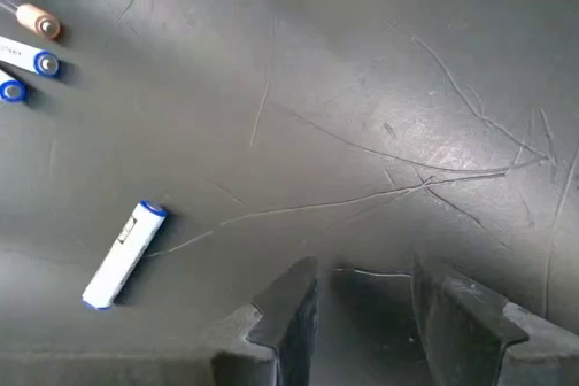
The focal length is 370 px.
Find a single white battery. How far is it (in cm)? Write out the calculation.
Pixel: (123, 255)
Endpoints: (93, 307), (156, 203)
Size in the image = √((156 − 93)² + (307 − 203)²) = 122 px
Physical size ≈ 4.4 cm
Depth = focal length × physical size / size in the image = 370 × 4.4 / 122 = 13.3 cm
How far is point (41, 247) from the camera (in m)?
0.158
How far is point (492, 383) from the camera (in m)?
0.064
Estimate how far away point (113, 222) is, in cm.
14.9
